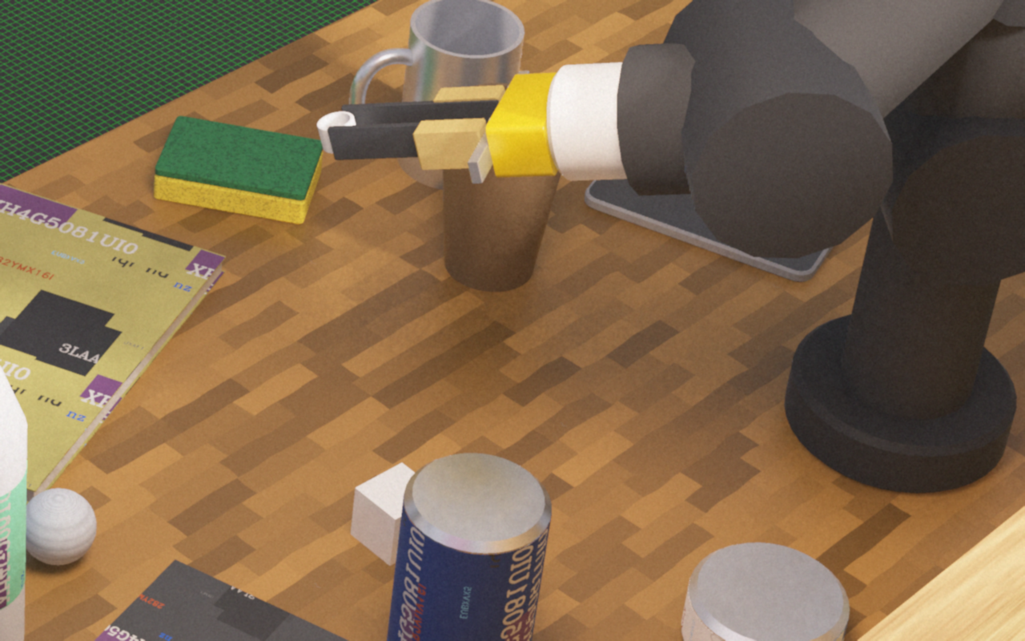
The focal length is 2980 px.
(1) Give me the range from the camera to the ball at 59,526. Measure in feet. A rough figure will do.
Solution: about 5 feet
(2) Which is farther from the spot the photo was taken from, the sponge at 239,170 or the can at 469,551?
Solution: the sponge
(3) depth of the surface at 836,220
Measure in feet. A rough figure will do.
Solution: about 5 feet
